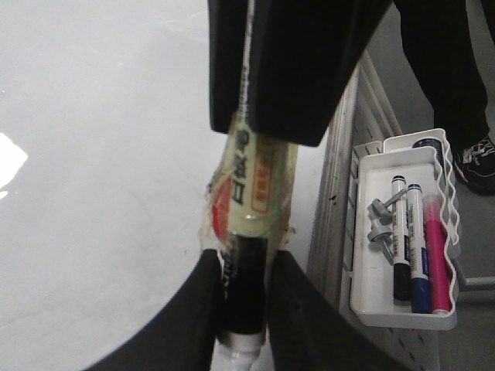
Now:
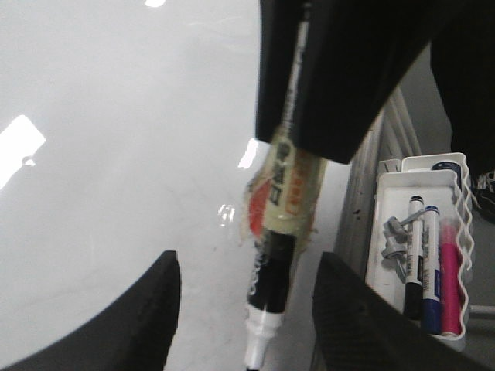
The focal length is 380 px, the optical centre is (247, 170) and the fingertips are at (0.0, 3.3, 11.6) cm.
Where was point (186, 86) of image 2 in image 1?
[147, 85]
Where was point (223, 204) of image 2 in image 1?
[193, 204]
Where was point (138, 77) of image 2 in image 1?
[96, 79]
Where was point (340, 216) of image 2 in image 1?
[316, 205]
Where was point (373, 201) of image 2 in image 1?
[348, 184]
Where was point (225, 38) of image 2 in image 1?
[195, 31]
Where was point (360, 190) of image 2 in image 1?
[335, 175]
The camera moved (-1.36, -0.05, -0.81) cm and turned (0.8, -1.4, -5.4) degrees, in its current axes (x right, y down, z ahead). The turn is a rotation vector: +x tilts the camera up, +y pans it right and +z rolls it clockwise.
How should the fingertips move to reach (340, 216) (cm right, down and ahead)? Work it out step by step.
In image 1: (316, 205)
Lens distortion: small
Corrected for the turn = (316, 205) rotated by (-0.8, 1.4, 5.4) degrees = (322, 217)
Parallax in x = 322 − 340 = -18 px
Pixels from centre = 322 − 247 = 75 px
Depth = (focal length × move right − pixels from centre × move ahead) / parallax = (380 × (-1.36) − 75 × (-0.81)) / (-18) = (-516.8 − (-60.75)) / (-18) = -456.05 / (-18) = 25.3 cm
Right of the camera = (x − centre x) × depth / focal length = (340 − 247) × 25.3 / 380 = 6.2 cm
Down from the camera = (y − centre y) × depth / focal length = (216 − 170) × 25.3 / 380 = 3.1 cm
From the fingertips = (right, down, depth) − fingertips = (6.2, 3.1, 25.3) − (0.0, 3.3, 11.6) = (6.2, -0.2, 13.7) cm
Between the fingers? no
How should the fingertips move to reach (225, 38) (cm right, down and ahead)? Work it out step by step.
In image 1: (195, 31)
Lens distortion: small
Corrected for the turn = (195, 31) rotated by (-0.8, 1.4, 5.4) degrees = (218, 34)
Parallax in x = 218 − 225 = -7 px, too small to triangulate
Depth by eye ≈ 30.9 cm
Right of the camera = (x − centre x) × depth / focal length = (225 − 247) × 30.9 / 380 = -1.8 cm
Down from the camera = (y − centre y) × depth / focal length = (38 − 170) × 30.9 / 380 = -10.7 cm
From the fingertips = (right, down, depth) − fingertips = (-1.8, -10.7, 30.9) − (0.0, 3.3, 11.6) = (-1.8, -14.0, 19.3) cm
Between the fingers? no
